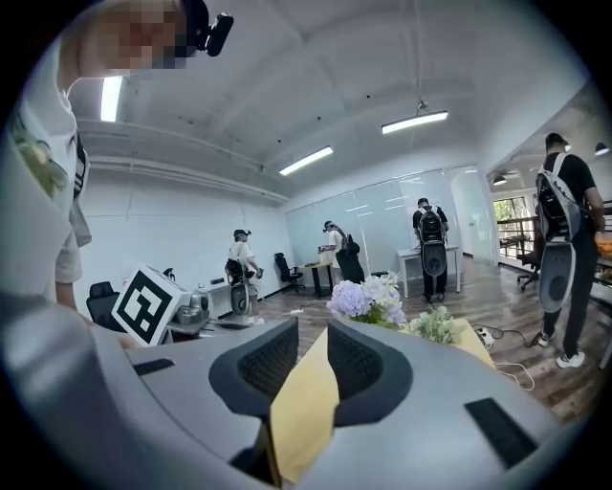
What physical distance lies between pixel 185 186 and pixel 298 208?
328.9 centimetres

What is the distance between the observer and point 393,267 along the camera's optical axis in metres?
3.41

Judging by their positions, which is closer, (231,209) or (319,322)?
(319,322)

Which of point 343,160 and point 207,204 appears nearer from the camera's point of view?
point 207,204

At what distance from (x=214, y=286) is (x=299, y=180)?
4.01m

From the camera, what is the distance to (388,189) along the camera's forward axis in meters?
3.35

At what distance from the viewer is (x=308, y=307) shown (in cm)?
298.4

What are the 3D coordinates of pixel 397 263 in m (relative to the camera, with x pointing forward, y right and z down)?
(3.355, 2.252, 0.415)

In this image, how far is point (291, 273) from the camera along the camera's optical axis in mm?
4843

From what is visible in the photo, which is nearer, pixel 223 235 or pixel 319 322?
pixel 319 322

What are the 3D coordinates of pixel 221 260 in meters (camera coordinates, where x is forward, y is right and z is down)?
(3.081, -2.038, 0.314)

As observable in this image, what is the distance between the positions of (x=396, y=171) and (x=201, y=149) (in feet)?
15.65

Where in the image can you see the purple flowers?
(363, 298)

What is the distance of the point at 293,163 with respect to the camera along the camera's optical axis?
304.4 cm

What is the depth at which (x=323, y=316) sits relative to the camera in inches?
98.20

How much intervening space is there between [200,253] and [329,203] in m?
3.60

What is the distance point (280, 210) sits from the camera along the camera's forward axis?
16.821 feet

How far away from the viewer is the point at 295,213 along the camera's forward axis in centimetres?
481.9
